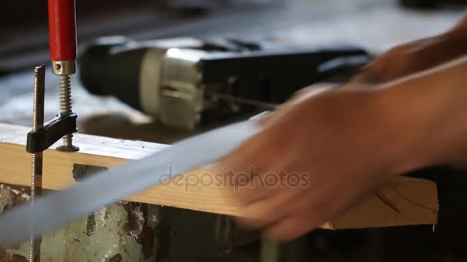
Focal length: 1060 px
Which one is closer up, the power tool @ <206, 73> or the black clamp pad @ <51, 133>?
Answer: black clamp pad
Please give distance of the black clamp pad @ <51, 133> from the power tool @ <206, 73>. Measure in cm. Leave out the unit.
Answer: 30.5
How far is point <81, 201> from me, looking through this camera in cm? Leave out the unit.
Answer: 72.4
Compute the depth of point <228, 116> in camera coordinates. Measure in cm. Leave out the unit.
Answer: 116.3
Could you estimate how far point <25, 171> is from the camera in cm? Leave out the unit.
Answer: 88.3
From where this photo was taken, how far away is point <265, 217> in cm? Leave out the unit.
Answer: 71.9
Estimate the true distance between point <25, 171> and point <228, 116>. Measure in cm. Leave out the unit.
Answer: 33.0
